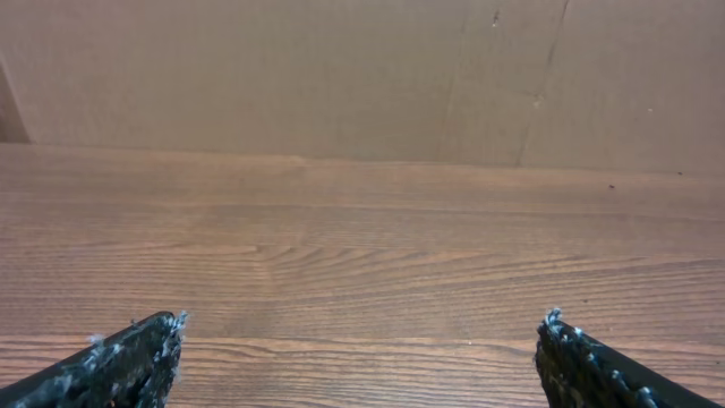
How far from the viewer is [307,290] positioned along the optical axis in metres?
0.34

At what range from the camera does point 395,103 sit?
58.0 cm

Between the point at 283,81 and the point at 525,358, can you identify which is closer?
the point at 525,358

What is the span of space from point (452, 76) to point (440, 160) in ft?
0.46

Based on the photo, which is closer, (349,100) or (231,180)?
(231,180)

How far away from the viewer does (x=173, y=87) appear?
0.56m

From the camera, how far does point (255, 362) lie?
10.87 inches

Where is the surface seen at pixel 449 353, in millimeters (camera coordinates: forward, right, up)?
(294, 68, -119)

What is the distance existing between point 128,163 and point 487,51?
0.56 m

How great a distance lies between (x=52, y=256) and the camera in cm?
36.1

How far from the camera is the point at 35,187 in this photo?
1.560 feet

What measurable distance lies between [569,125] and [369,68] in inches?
13.63

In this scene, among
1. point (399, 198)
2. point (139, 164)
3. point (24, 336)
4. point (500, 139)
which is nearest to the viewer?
point (24, 336)

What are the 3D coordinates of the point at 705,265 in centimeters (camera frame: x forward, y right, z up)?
(42.1, 39.5, -7.1)

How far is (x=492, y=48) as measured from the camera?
544 mm

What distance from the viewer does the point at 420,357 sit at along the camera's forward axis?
0.29 m

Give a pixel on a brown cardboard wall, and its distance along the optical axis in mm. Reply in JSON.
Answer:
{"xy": [363, 68], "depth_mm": 551}

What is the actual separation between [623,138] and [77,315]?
0.78 metres
